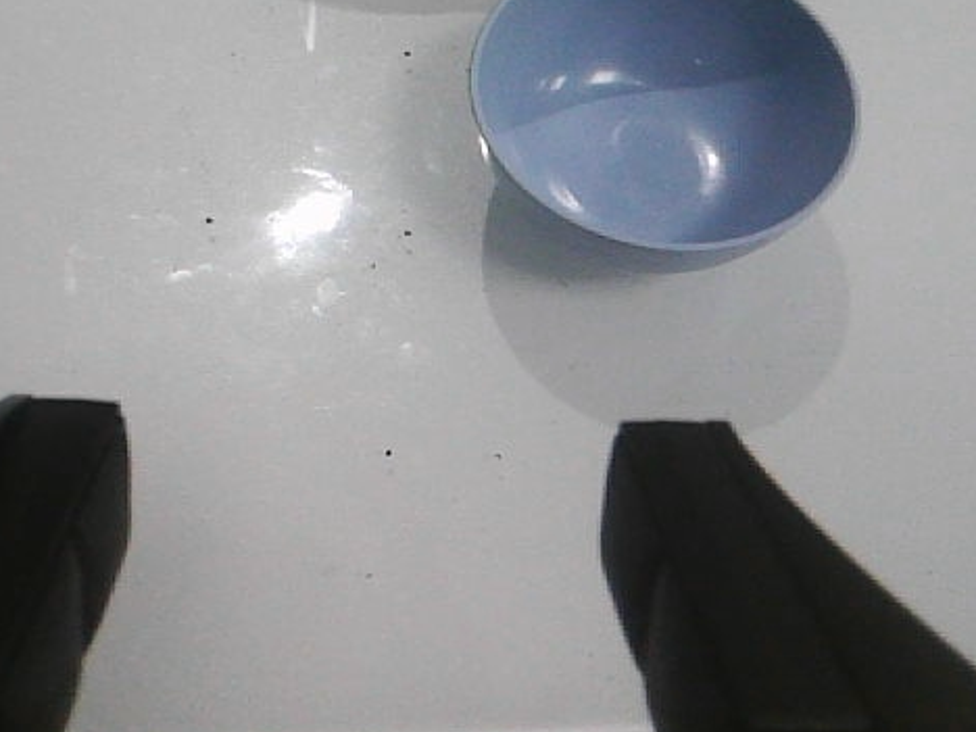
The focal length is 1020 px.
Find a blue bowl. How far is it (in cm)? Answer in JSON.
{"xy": [666, 101], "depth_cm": 41.6}
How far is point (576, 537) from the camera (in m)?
0.338
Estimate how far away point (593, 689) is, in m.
0.316
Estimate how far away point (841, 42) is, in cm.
43.8
